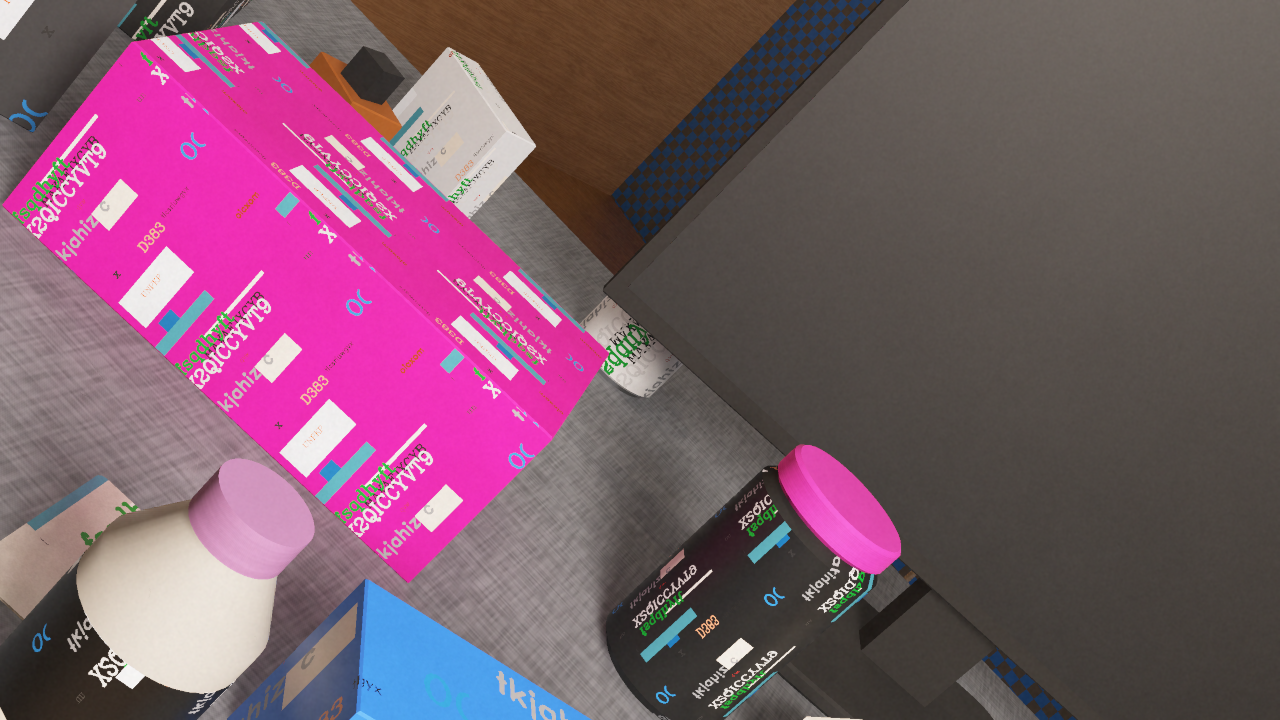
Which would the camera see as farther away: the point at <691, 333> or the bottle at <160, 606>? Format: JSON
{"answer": "point at <691, 333>"}
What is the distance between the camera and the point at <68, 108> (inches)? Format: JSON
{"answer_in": 29.8}
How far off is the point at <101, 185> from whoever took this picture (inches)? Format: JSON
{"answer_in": 25.3}
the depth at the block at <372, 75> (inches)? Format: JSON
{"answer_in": 37.7}
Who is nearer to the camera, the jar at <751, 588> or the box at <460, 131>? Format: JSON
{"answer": "jar"}
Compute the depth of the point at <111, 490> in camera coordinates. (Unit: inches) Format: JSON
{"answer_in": 22.3}
